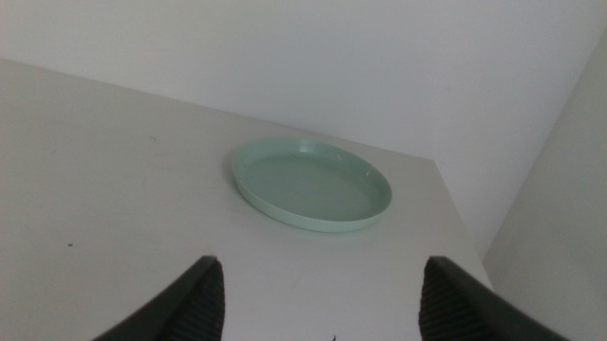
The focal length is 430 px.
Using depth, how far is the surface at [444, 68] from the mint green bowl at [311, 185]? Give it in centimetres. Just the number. 26.6
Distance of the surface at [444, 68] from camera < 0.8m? yes
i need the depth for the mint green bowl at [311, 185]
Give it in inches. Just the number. 20.0
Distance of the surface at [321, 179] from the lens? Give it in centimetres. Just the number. 52.5
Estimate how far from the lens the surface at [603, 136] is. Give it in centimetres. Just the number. 53.5
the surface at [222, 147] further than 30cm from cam yes
